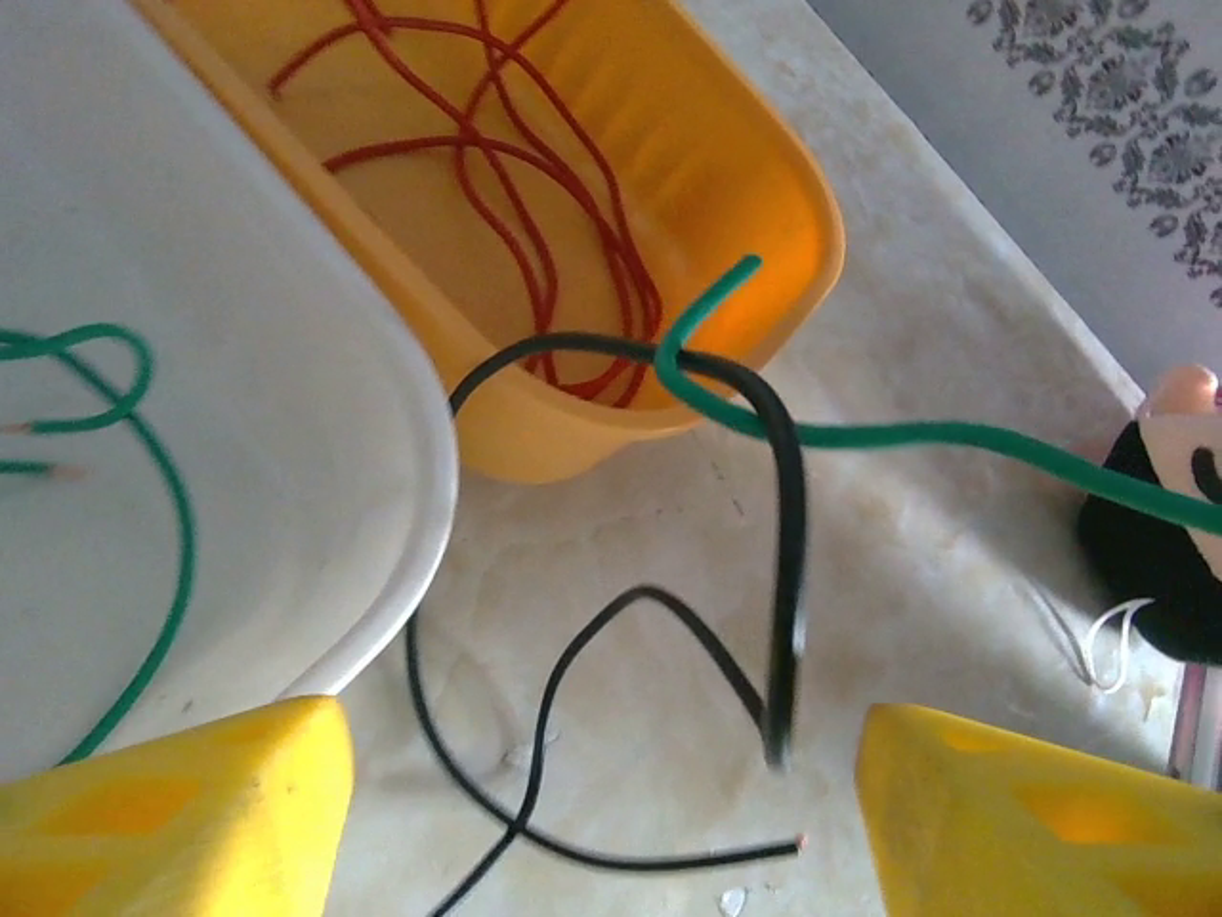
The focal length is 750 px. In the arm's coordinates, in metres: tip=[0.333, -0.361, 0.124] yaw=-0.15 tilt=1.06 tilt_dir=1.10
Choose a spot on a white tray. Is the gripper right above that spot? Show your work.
White tray: at (294, 402)
Where the gripper would land: (386, 807)
Gap right in the picture ≈ -0.041 m
Gap up in the picture ≈ 0.083 m
Picture right, in the arm's axes = (cos(yaw), sin(yaw)) = (cos(-0.15), sin(-0.15)) = (0.989, -0.149)
Picture up, in the arm's axes = (-sin(yaw), cos(yaw)) = (0.149, 0.989)
Move = gap right × picture right + gap up × picture up = -0.041 × (0.989, -0.149) + 0.083 × (0.149, 0.989) = (-0.028, 0.088) m
New position = tip + move = (0.333, -0.361) + (-0.028, 0.088) = (0.305, -0.273) m
Length of the move = √((-0.028)² + 0.088²) = 0.092 m
Lined up (within 0.02 m)? 0.092 ≥ 0.02, so no
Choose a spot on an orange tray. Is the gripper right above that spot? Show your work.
Orange tray: at (722, 186)
Where the gripper would land: (386, 807)
Gap right in the picture ≈ 0.079 m
Gap up in the picture ≈ 0.204 m
Picture right, in the arm's axes = (cos(yaw), sin(yaw)) = (cos(-0.15), sin(-0.15)) = (0.989, -0.149)
Picture up, in the arm's axes = (-sin(yaw), cos(yaw)) = (0.149, 0.989)
Move = gap right × picture right + gap up × picture up = 0.079 × (0.989, -0.149) + 0.204 × (0.149, 0.989) = (0.109, 0.190) m
New position = tip + move = (0.333, -0.361) + (0.109, 0.190) = (0.442, -0.171) m
Length of the move = √(0.109² + 0.190²) = 0.219 m
Lined up (within 0.02 m)? 0.219 ≥ 0.02, so no
